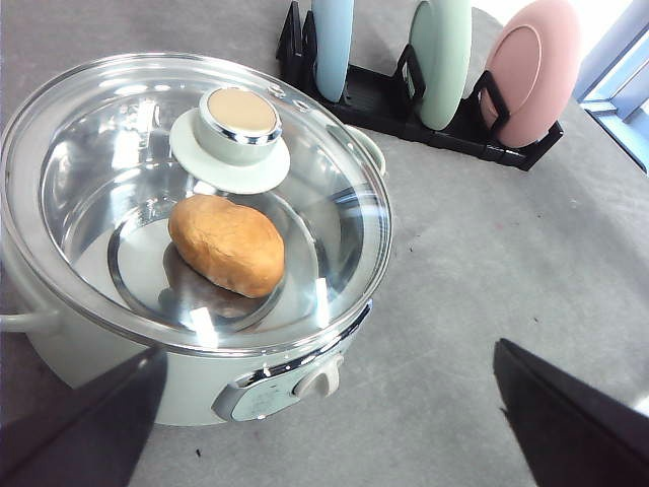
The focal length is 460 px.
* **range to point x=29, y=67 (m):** 0.476
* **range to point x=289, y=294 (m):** 0.381
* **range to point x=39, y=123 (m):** 0.275
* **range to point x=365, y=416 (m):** 0.392
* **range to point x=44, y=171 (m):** 0.270
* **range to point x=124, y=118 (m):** 0.327
